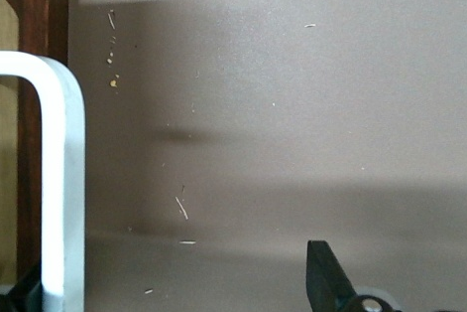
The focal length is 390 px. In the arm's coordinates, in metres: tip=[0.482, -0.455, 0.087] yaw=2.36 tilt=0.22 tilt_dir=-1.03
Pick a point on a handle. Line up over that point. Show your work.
Handle: pixel (62, 189)
Going straight down, the gripper lands at: (234, 191)
Error right in the image ≈ -0.024 m
Error up in the image ≈ 0.040 m
Image right, in the arm's axes = (cos(yaw), sin(yaw)) = (cos(2.36), sin(2.36)) = (-0.710, 0.704)
Image up, in the arm's axes = (-sin(yaw), cos(yaw)) = (-0.704, -0.710)
Move = error right · image right + error up · image up = -0.024 · (-0.710, 0.704) + 0.040 · (-0.704, -0.710) = (-0.011, -0.045) m
New position = tip + move = (0.482, -0.455) + (-0.011, -0.045) = (0.471, -0.500) m
Distance to move = √((-0.011)² + (-0.045)²) = 0.046 m
Lined up to begin with (within 0.02 m)? 0.046 ≥ 0.02, so no
